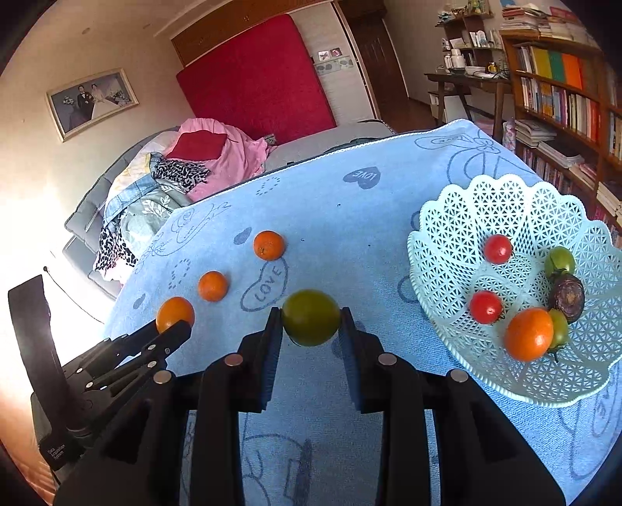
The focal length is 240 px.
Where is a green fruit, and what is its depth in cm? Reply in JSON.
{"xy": [311, 317], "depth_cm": 10.6}
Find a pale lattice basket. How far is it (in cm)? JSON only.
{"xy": [452, 218], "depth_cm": 19.2}
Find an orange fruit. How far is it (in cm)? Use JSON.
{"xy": [212, 283], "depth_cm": 27.5}
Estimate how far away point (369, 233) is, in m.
0.276
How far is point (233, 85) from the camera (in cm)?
244.7
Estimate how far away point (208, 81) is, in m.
2.420
